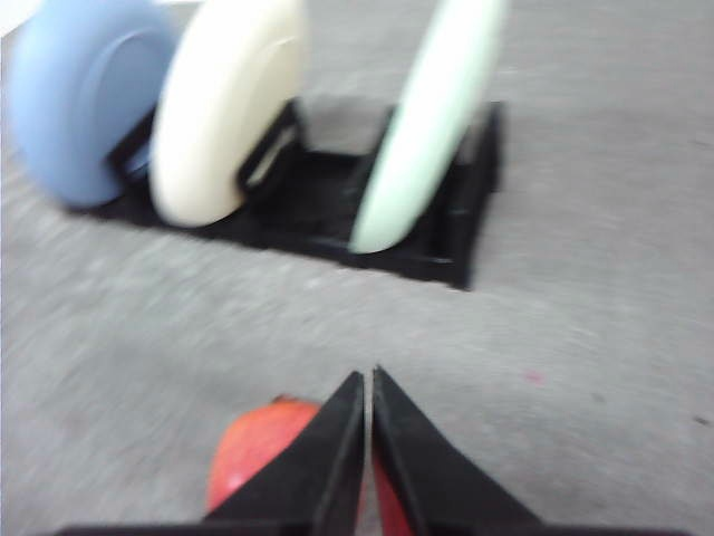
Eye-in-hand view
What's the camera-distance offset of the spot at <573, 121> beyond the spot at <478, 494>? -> 15 inches
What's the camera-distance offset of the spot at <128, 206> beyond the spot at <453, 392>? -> 5 inches
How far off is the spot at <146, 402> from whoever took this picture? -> 14 inches
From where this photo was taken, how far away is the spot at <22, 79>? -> 13 inches
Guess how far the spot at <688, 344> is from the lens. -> 12 inches
